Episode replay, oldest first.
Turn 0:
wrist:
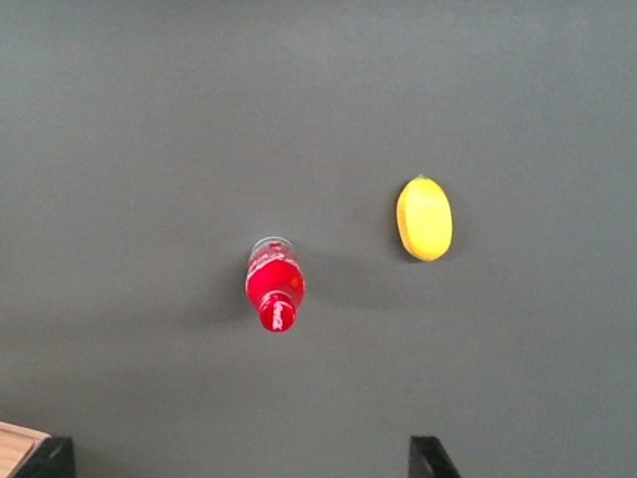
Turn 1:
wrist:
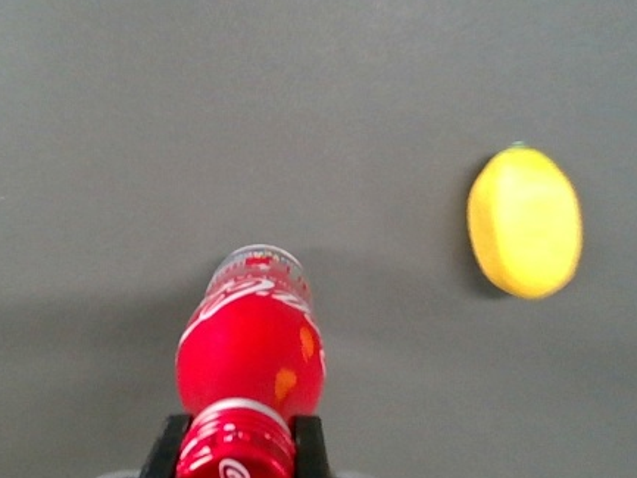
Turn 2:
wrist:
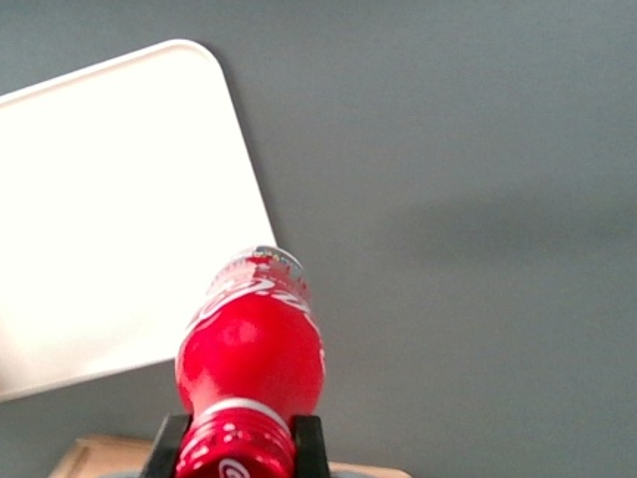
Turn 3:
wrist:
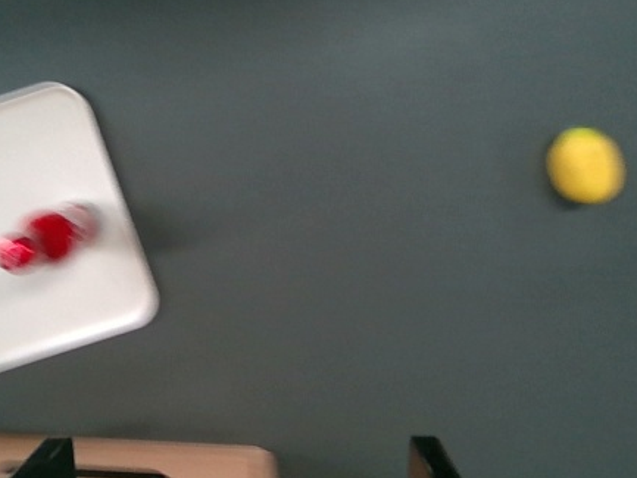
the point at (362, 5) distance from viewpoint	0.573 metres
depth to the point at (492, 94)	0.598 metres
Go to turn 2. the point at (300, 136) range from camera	0.469 metres
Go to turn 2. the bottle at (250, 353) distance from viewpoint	0.157 metres
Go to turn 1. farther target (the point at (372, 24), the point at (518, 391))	The point at (518, 391)
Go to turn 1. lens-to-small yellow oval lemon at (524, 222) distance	0.317 metres
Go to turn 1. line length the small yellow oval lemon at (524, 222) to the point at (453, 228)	0.049 metres
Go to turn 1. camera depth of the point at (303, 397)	0.158 metres
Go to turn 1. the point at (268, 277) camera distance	0.204 metres
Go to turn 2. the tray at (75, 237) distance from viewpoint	0.480 metres
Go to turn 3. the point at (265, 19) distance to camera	0.564 metres
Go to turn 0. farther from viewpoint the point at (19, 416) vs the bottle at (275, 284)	The point at (19, 416)
